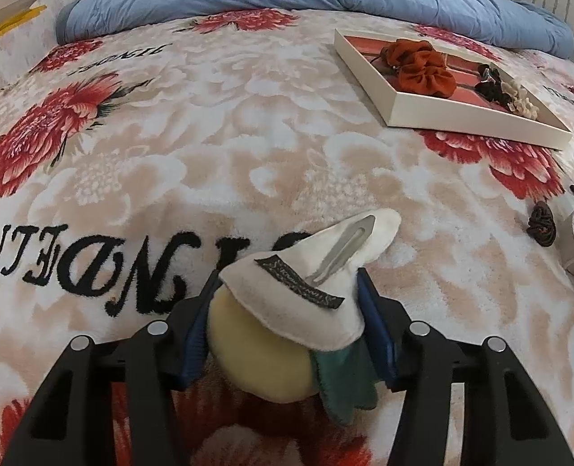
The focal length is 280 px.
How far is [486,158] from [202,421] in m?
0.296

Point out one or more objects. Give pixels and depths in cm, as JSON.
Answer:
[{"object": "felt hair clip", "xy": [305, 280], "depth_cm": 10.3}]

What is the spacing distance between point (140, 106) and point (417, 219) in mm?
284

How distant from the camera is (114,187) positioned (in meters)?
0.175

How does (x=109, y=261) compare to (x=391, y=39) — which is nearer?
(x=109, y=261)

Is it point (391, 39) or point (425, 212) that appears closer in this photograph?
point (425, 212)

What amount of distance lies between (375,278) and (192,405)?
10.9 centimetres

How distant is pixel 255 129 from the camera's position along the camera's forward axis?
0.702 feet

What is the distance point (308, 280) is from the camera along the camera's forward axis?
0.103 metres

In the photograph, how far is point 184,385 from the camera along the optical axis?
6.6cm

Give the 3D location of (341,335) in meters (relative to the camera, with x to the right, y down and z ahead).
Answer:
(0.018, 0.034, 0.086)

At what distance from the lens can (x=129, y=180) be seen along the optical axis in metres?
0.179

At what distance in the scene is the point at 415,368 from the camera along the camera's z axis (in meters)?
0.065

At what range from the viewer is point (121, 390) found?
0.305 ft

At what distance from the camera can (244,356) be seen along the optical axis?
8.0cm

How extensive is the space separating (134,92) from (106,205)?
7.44 inches

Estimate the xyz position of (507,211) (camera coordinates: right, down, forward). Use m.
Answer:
(0.179, -0.012, 0.172)
